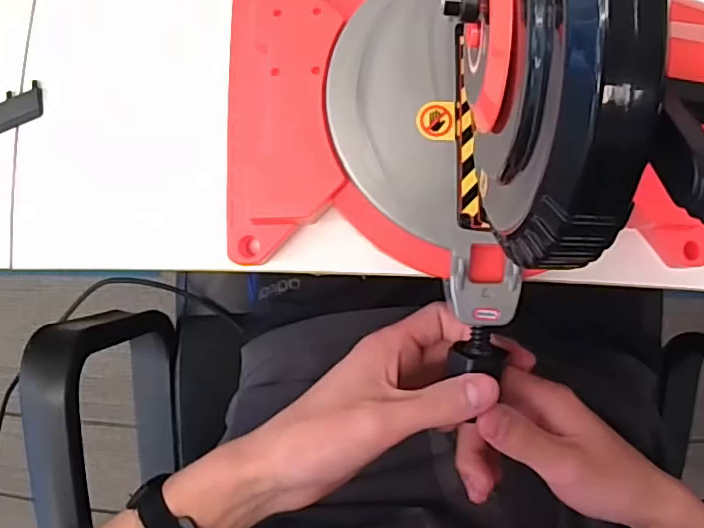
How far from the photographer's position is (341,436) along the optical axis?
0.949 feet

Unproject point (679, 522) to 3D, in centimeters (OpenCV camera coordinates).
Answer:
(19.2, 14.8, 29.9)

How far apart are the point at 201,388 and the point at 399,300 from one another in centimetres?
23.0

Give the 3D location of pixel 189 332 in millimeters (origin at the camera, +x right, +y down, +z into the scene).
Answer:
(-155, 63, 567)

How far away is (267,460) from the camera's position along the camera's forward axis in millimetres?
300

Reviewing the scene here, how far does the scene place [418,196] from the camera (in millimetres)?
287

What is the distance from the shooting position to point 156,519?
1.019ft

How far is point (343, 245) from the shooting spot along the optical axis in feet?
1.08

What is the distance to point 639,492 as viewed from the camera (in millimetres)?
296

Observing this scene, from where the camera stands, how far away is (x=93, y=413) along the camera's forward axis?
1.17 meters

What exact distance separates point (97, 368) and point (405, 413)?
1045 mm

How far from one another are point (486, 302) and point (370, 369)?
0.07 metres

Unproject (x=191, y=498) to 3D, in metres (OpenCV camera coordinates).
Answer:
(-0.089, 0.126, 0.310)

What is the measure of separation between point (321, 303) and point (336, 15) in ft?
0.74

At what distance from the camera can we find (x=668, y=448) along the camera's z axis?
539mm

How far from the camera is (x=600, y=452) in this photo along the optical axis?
29.9 centimetres
